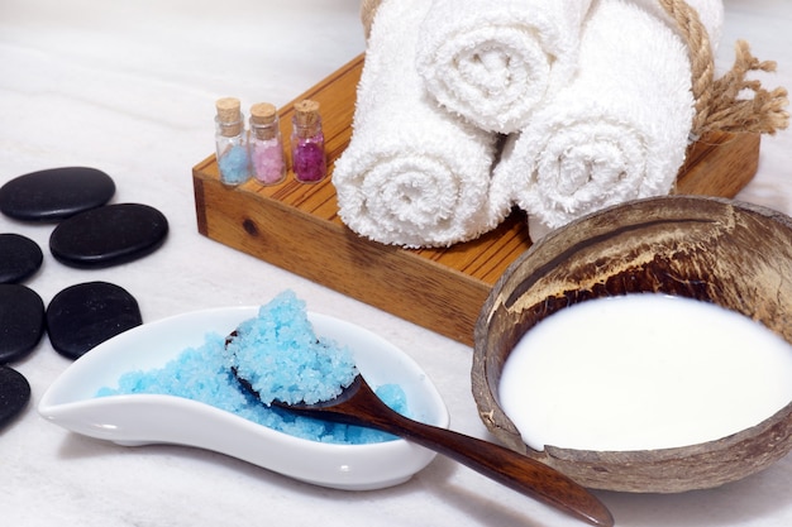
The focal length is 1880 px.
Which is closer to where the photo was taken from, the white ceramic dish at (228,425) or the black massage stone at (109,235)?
white ceramic dish
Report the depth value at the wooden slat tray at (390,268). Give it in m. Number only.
0.80
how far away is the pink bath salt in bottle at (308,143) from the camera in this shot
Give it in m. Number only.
0.83
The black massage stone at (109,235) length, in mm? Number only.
54
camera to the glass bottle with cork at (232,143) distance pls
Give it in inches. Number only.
33
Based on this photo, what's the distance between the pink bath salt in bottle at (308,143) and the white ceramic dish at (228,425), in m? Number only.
0.17
